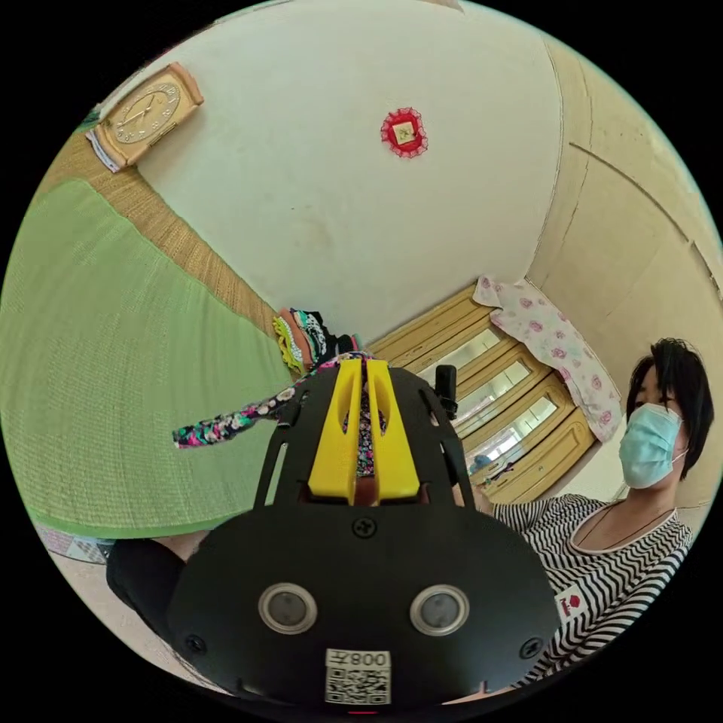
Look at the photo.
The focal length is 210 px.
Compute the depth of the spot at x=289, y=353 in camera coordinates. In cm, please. around 105.3 cm
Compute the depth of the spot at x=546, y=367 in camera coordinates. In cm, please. around 147.4 cm
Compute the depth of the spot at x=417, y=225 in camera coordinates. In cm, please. around 117.3 cm
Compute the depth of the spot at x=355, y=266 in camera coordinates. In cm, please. around 126.4 cm
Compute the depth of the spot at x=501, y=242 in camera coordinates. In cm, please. around 156.2 cm
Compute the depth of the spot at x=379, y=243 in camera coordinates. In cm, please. around 119.2 cm
